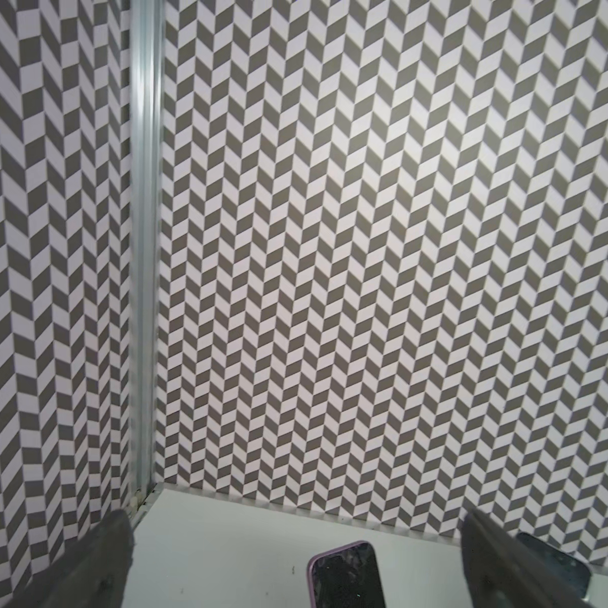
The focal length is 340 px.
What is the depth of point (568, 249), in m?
0.454
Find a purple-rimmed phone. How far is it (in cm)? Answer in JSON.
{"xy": [345, 576], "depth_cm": 30.1}
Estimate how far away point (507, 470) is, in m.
0.539
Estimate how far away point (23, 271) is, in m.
0.314
